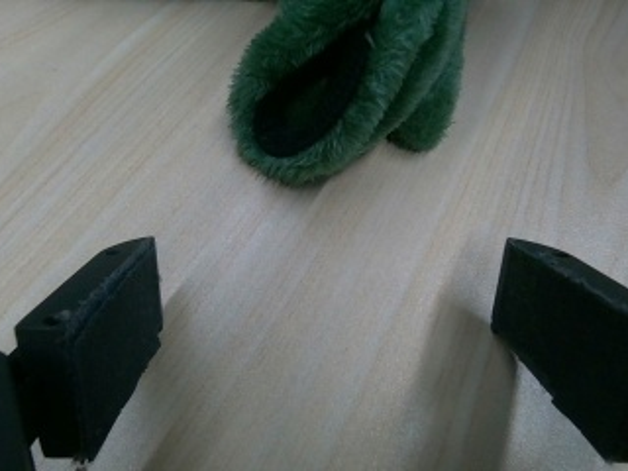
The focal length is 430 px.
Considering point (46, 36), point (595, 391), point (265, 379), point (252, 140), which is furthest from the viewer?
point (46, 36)

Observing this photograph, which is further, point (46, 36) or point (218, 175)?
point (46, 36)

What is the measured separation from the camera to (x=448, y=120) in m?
0.124

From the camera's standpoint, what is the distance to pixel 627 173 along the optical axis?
130 mm

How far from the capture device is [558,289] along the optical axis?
0.245ft

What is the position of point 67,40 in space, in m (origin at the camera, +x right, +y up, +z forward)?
(-0.088, 0.070, 0.147)

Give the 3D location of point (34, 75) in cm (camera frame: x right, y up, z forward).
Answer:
(-9.4, 5.4, 13.8)

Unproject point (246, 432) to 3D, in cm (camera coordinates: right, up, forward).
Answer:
(-1.5, -4.3, 9.1)

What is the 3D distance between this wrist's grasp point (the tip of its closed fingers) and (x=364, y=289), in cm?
1.2

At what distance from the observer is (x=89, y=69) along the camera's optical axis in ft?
0.460

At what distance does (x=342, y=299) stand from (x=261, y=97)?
57 mm

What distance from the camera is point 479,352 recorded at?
10.3 centimetres

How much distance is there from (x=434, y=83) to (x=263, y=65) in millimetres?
45

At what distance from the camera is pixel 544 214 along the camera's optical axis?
4.80 inches

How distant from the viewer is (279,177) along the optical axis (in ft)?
0.396

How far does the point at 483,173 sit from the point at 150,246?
0.315 feet

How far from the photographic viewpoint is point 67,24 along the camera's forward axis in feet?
0.494

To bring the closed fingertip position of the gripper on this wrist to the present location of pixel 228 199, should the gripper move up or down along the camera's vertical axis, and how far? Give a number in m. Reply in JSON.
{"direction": "up", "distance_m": 0.018}

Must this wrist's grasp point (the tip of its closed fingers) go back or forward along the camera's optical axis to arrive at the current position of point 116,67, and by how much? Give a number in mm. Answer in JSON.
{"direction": "forward", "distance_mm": 27}

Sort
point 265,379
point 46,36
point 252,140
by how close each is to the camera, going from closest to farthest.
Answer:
point 265,379, point 252,140, point 46,36

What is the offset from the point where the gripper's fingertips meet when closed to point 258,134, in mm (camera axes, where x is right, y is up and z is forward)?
(-19, 36, 3)

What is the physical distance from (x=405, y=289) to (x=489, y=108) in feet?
0.233

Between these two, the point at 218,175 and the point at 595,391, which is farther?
the point at 218,175

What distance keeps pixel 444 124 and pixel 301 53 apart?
47 millimetres

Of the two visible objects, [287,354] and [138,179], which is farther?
[138,179]

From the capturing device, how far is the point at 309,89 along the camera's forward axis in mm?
115

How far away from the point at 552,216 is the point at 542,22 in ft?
0.285
